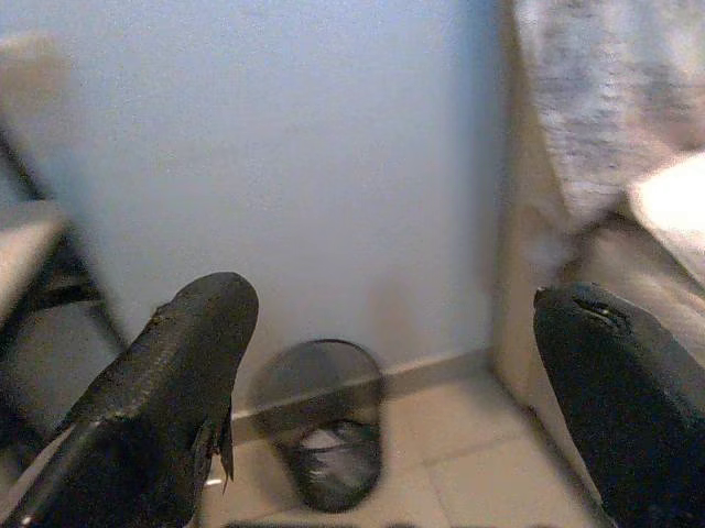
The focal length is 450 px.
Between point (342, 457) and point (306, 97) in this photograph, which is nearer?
point (306, 97)

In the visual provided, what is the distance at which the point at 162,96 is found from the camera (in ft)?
2.081

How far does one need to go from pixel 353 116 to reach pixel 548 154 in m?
0.297

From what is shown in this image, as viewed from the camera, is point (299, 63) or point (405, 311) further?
point (405, 311)

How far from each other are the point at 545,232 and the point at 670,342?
687mm

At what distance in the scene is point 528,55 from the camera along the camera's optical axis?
58.3cm

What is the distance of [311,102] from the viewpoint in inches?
27.20

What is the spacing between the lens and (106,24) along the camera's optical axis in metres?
0.574

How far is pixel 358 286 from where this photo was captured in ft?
2.892

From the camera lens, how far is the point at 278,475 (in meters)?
0.944

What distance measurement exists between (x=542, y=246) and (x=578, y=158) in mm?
173

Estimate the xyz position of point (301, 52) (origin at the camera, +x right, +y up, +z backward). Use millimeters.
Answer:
(-80, 307, -651)

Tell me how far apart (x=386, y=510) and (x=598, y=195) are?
0.673 metres

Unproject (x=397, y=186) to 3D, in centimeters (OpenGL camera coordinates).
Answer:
(7.1, 14.0, -80.3)

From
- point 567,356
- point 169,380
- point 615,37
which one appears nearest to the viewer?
point 169,380

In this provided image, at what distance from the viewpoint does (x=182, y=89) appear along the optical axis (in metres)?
0.637

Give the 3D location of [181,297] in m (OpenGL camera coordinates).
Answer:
(-0.033, -0.006, -0.085)

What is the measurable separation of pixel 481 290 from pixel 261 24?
0.653 meters

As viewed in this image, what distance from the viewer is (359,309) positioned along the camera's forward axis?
0.909m

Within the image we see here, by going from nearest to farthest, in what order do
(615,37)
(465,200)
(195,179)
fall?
(615,37) → (195,179) → (465,200)

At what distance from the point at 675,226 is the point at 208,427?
0.673 meters

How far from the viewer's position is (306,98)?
687mm

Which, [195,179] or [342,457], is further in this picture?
[342,457]
